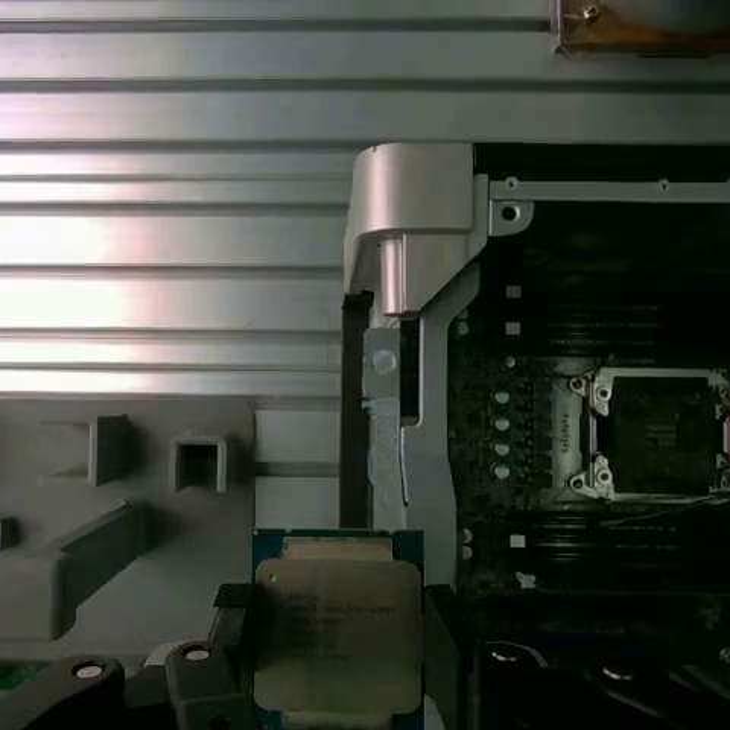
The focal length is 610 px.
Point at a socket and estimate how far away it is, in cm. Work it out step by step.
Location: (654, 434)
Edge pixels: (589, 433), (723, 437)
Apparent size = √((723 − 589)² + (437 − 433)²) = 134 px
Real size ≈ 7.4 cm
Distance from the camera = focal length × real size / apparent size = 610 × 7.4 / 134 = 33.7 cm
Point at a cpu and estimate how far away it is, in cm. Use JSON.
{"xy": [335, 627], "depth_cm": 15.2}
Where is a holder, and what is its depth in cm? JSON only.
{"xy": [47, 519], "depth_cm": 35.8}
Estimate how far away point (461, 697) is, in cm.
11.4
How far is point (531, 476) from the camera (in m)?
0.337
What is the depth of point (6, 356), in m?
0.372
